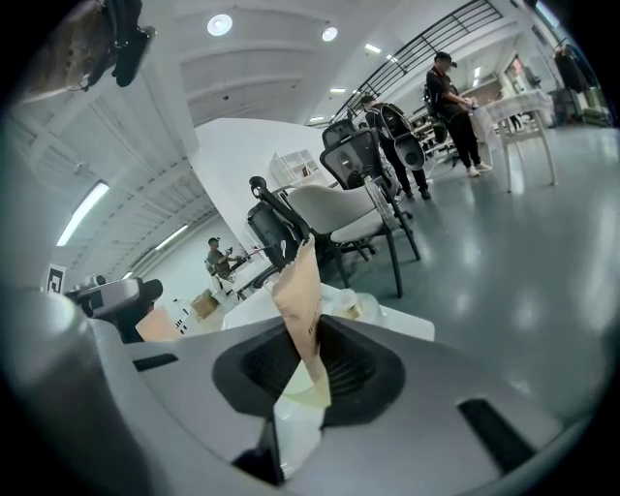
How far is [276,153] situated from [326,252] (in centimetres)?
206.0

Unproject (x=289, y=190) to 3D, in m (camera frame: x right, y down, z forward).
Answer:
(-0.271, -0.676, 1.723)

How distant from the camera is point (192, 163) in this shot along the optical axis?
1.562 metres

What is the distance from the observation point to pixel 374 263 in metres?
1.138

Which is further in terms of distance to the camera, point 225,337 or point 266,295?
point 266,295

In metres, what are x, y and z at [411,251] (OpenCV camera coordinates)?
(0.759, 0.048, 0.980)

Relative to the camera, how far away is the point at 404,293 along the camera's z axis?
72.1 cm

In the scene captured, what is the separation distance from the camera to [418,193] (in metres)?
1.862

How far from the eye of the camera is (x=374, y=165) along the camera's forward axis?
109.1cm

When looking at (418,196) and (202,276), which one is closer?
(418,196)

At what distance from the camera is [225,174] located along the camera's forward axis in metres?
2.278

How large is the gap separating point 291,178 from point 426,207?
2.291m

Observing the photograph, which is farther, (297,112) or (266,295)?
(297,112)

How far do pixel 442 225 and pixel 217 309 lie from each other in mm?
5442

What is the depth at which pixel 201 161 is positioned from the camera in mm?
1609

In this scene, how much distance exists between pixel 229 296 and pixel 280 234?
4.175 meters

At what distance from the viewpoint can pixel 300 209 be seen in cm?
73.6

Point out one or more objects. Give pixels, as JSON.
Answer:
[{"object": "tan paper-wrapped toothbrush", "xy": [298, 282]}]
